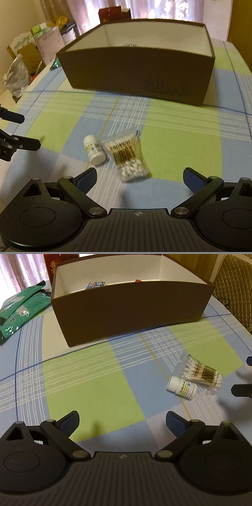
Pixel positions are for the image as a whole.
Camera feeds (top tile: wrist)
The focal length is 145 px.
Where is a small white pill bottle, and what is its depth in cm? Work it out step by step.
Pixel: (93, 152)
Edges: (89, 134), (99, 165)
Apparent size = sqrt((99 - 89)**2 + (165 - 134)**2) = 33 px
Real size ~ 5.4 cm
Depth = focal length * real size / apparent size = 145 * 5.4 / 33 = 23.7 cm
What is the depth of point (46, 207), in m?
0.051
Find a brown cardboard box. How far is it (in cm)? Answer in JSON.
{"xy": [139, 73], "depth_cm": 26.2}
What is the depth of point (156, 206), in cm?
18.7
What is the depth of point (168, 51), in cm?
20.2
